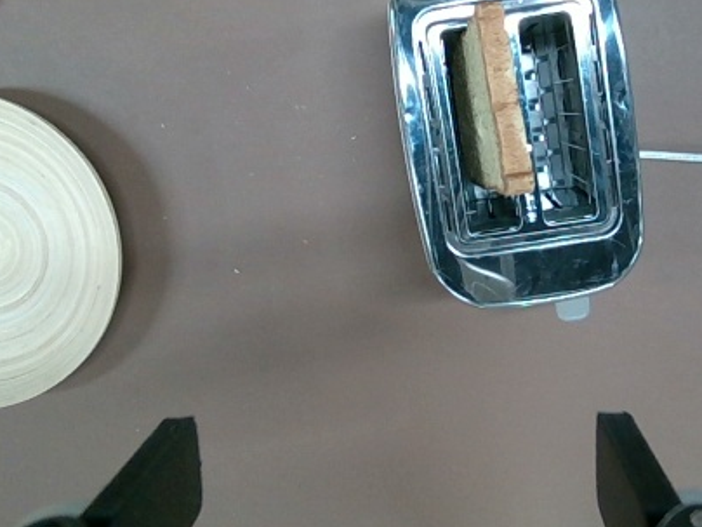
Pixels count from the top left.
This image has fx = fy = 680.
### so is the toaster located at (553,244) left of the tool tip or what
no

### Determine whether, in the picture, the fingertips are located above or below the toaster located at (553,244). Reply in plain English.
The fingertips appear below the toaster located at (553,244) in the picture.

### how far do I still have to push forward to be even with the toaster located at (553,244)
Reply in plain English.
Along where the gripper points, the separation between its tips and the toaster located at (553,244) is 28.5 cm.

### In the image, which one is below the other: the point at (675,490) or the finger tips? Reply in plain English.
The point at (675,490) appears below the finger tips in the image.

